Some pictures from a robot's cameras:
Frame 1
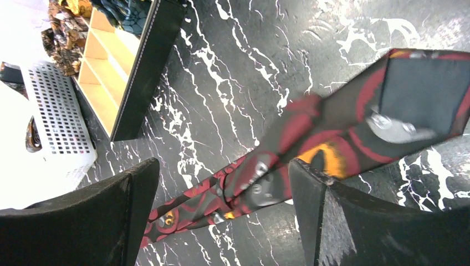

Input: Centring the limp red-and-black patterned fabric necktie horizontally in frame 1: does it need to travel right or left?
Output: left
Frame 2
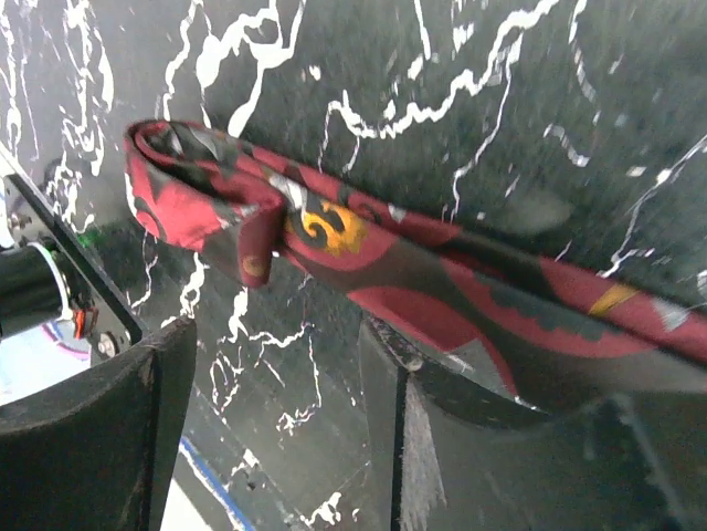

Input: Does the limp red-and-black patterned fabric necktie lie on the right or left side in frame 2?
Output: left
